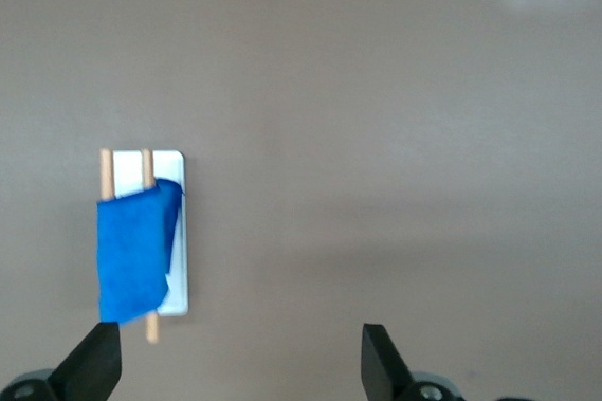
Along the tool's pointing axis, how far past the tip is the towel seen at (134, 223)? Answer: 32.0 centimeters.
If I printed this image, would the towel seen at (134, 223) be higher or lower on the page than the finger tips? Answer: Higher.
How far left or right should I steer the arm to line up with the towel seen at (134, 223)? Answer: 14.6 centimeters to the left.
